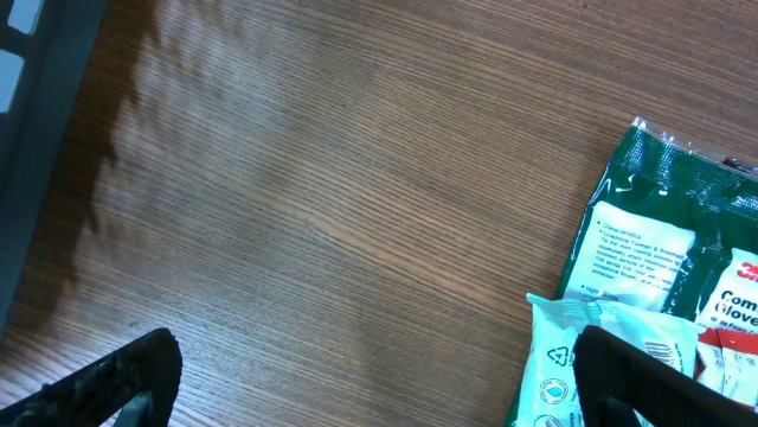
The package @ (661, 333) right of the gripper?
yep
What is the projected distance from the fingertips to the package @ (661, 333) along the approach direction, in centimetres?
Something like 7.0 centimetres.
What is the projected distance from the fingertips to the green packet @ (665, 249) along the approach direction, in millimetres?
101 millimetres.
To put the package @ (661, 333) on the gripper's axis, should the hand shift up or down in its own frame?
To aim directly at the package @ (661, 333), the end effector must shift, in its own frame, down.
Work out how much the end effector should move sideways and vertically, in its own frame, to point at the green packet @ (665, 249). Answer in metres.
Move the gripper 0.150 metres to the right and 0.032 metres down.
